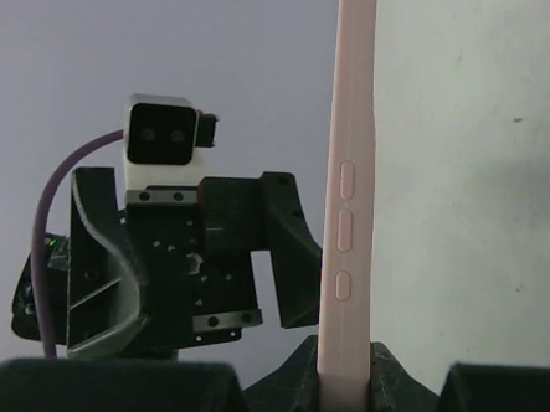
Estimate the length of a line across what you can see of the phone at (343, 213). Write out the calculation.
Physical size ~ 1.2 cm
Endpoints: (325, 213), (372, 215)
Size in pixels = sqrt((372 - 325)**2 + (215 - 213)**2) = 47 px
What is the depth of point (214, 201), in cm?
29.1
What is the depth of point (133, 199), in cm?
28.2
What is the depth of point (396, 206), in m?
0.58
